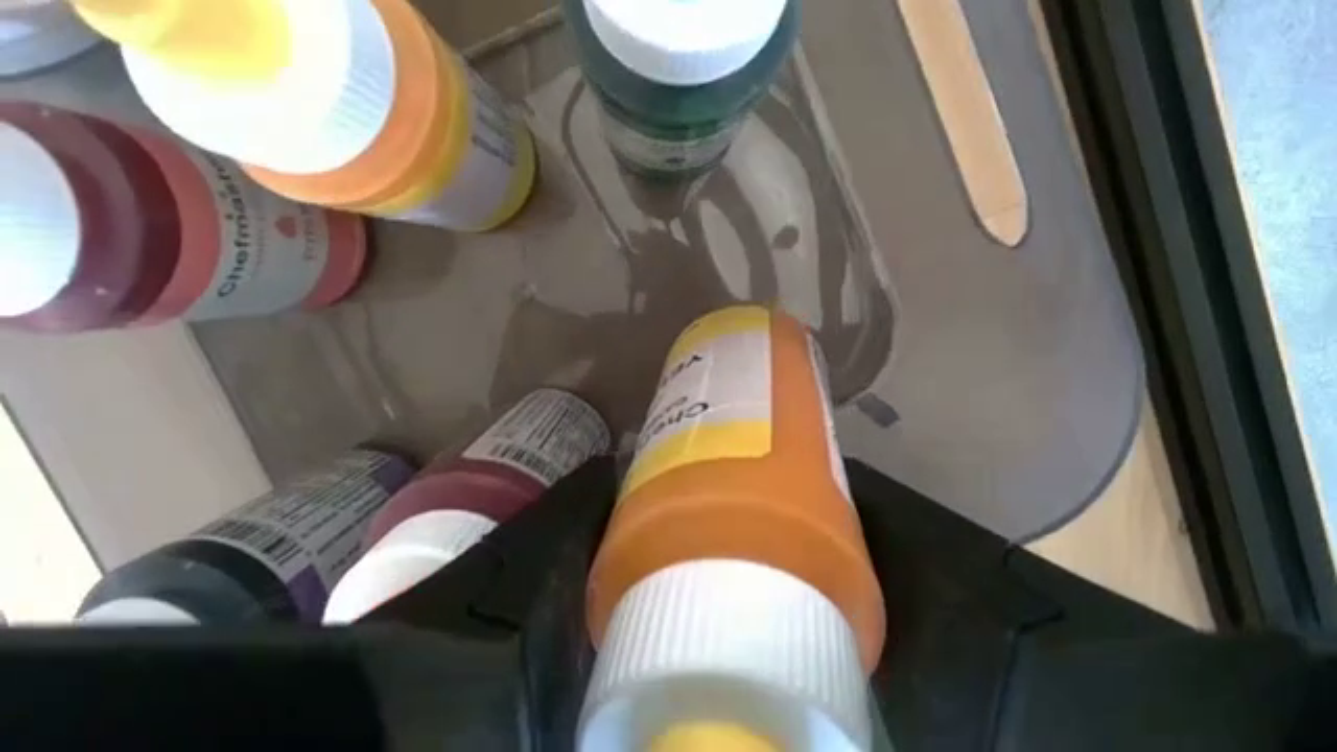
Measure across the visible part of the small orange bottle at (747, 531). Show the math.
True span ≈ 2.9 cm
Edge pixels: (610, 524), (862, 537)
Span in pixels = √((862 − 610)² + (537 − 524)²) = 252 px
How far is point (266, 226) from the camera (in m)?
0.138
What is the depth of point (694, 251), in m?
0.180
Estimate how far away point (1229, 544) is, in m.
0.181
